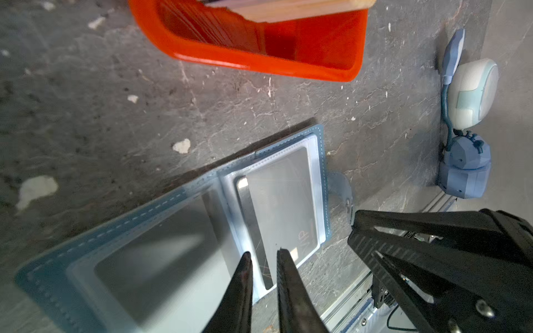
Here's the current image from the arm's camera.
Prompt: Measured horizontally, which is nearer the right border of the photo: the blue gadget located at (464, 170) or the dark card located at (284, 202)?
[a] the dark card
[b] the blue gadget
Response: b

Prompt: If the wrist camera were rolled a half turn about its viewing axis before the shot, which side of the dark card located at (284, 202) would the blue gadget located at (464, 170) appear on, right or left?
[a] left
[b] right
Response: a

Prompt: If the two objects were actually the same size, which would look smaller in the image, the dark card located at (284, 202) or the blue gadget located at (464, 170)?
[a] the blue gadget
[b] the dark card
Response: a

